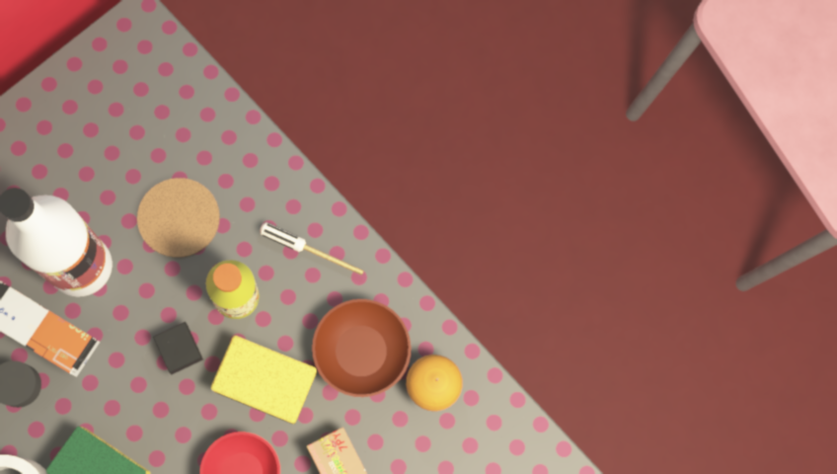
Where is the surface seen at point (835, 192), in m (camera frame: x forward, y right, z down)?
(1.739, 0.620, -0.067)

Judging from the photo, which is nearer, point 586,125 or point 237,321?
point 237,321

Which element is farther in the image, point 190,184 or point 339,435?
point 190,184

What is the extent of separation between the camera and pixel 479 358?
4.644 feet

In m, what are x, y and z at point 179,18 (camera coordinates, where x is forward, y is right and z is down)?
(2.209, -0.452, -0.413)

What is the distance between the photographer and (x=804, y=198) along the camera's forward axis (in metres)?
2.222

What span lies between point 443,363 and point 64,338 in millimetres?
438

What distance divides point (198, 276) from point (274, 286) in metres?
0.092

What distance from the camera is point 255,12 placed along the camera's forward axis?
2223mm

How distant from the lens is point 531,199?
2.182 m

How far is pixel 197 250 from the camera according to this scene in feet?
4.643

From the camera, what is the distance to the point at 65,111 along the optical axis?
1.446m

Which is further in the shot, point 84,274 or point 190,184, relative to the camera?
point 190,184

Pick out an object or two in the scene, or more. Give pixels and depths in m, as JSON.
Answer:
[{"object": "screwdriver", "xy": [299, 244], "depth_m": 1.413}, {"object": "bottle", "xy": [232, 288], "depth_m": 1.284}]

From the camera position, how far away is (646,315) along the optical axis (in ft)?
7.051

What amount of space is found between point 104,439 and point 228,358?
174 mm

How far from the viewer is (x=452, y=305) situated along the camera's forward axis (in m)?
2.126

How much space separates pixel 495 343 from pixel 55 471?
0.973 m
